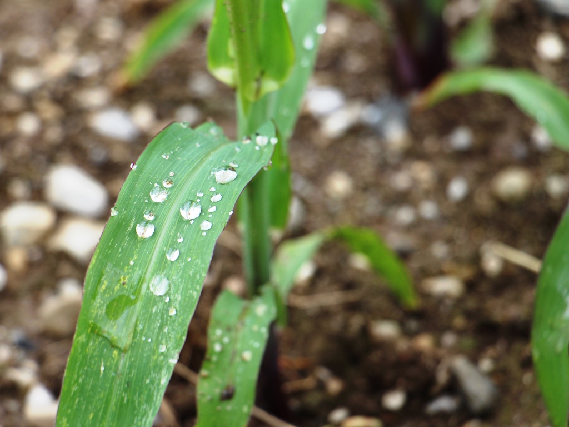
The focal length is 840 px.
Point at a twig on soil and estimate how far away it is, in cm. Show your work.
Pixel: (324, 299)
Opposite edges: (288, 303), (360, 294)
Span in the image = sqrt((360 - 288)^2 + (303 - 294)^2) = 73 px
Real span: about 3.3 cm
Depth = focal length * real span / span in the image = 840 * 3.3 / 73 = 38.0 cm
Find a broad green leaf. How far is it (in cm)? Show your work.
Pixel: (380, 261)
Opposite edges: (347, 227), (418, 303)
Span in the image = sqrt((418 - 347)^2 + (303 - 227)^2) = 104 px
Real span: about 4.2 cm
Depth = focal length * real span / span in the image = 840 * 4.2 / 104 = 33.9 cm
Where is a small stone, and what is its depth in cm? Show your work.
Pixel: (75, 191)
Opposite edges: (46, 175), (106, 208)
Span in the image = sqrt((106 - 46)^2 + (208 - 175)^2) = 68 px
Real span: about 3.2 cm
Depth = focal length * real span / span in the image = 840 * 3.2 / 68 = 39.5 cm
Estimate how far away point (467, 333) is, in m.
0.362
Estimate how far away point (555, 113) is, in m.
0.348
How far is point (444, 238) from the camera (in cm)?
39.4
